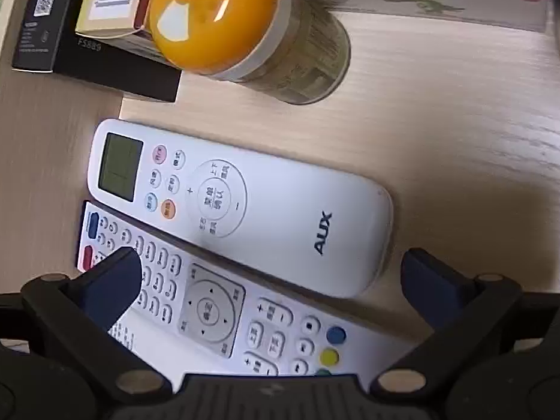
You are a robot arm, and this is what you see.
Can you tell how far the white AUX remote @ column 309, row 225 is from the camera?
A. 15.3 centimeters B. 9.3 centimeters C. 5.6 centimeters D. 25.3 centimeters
A
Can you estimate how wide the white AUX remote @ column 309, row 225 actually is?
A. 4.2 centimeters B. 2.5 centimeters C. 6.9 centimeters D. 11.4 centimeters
A
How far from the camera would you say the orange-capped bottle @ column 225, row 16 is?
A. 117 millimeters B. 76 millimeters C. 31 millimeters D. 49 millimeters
A
